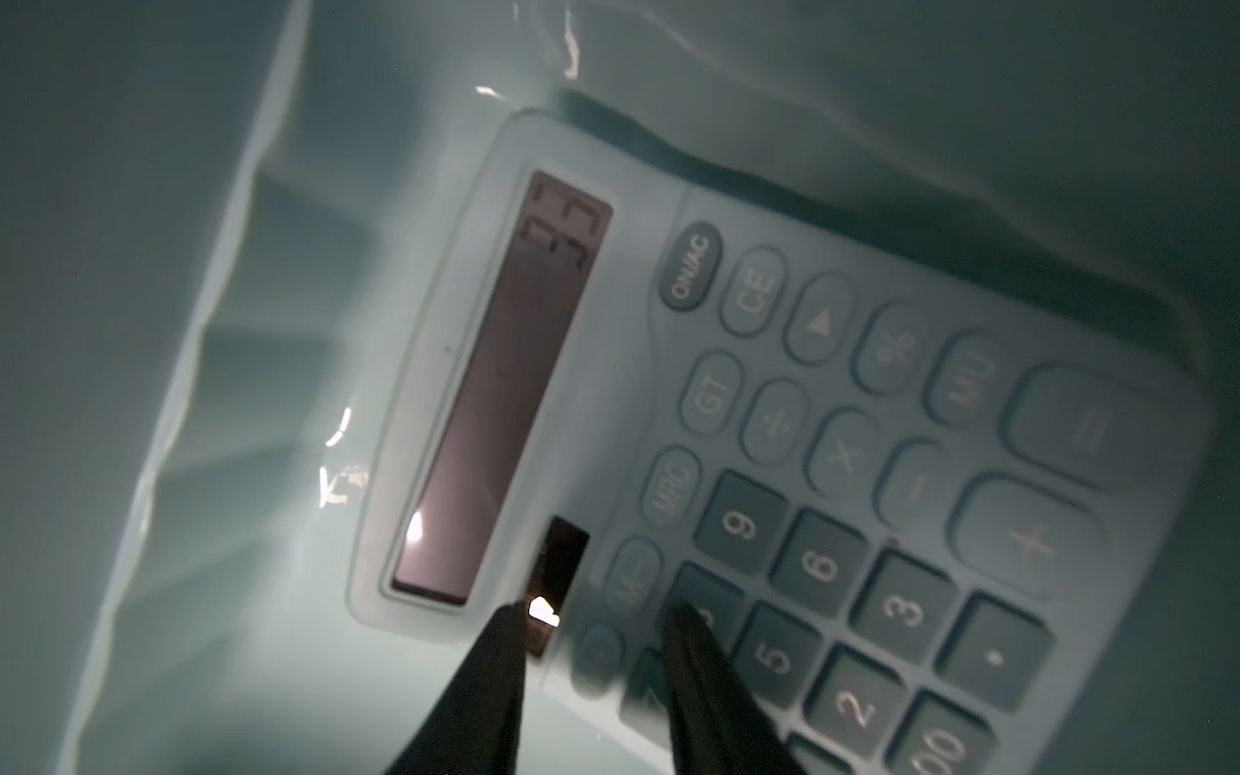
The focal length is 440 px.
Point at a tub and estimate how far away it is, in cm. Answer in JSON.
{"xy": [167, 267], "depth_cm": 7.2}
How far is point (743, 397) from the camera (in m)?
0.091
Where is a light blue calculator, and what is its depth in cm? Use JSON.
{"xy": [838, 416], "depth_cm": 8.6}
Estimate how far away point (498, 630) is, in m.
0.083
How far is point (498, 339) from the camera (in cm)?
9.6
